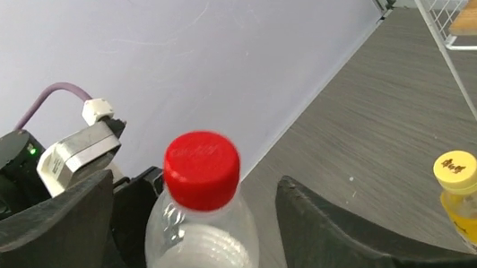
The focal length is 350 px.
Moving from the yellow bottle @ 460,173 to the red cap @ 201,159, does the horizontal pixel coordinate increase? no
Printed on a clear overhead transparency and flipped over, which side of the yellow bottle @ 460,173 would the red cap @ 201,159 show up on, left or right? right
